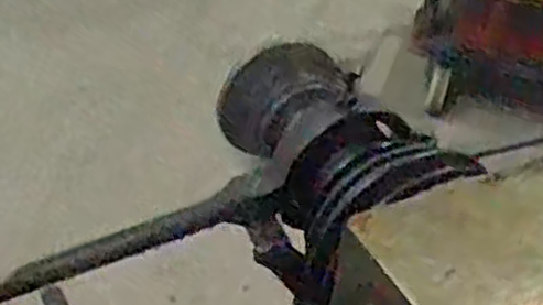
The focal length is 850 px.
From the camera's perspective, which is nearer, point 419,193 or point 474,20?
point 419,193

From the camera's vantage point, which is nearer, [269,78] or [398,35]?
[269,78]

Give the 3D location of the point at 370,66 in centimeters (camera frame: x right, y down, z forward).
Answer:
(28.9, -25.1, 248.7)

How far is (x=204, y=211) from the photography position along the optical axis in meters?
0.617

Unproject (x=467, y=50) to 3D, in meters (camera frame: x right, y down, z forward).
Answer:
(0.566, -0.296, 2.444)

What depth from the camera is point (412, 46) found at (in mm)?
2484

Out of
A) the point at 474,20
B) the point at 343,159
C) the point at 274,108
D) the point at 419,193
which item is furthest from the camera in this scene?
the point at 474,20

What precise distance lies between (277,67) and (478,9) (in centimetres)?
190.0

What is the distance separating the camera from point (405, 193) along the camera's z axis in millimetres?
504

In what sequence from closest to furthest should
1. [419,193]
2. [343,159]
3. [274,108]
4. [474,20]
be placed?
1. [419,193]
2. [343,159]
3. [274,108]
4. [474,20]

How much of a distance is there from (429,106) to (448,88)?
0.080m

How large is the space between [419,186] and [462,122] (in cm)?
206.0

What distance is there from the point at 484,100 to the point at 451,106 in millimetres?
97

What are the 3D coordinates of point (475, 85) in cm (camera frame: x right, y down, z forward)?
(59.2, -19.6, 245.5)

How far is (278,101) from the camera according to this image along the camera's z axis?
666 millimetres

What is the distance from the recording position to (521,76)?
2320 millimetres

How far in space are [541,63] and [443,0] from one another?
0.333 metres

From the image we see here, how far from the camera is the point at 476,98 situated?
8.097 feet

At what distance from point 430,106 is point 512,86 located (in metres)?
0.250

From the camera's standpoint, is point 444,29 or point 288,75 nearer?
point 288,75

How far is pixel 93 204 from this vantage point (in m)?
0.714

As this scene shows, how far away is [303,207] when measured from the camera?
1.997 feet

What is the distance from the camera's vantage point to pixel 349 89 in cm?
60.0
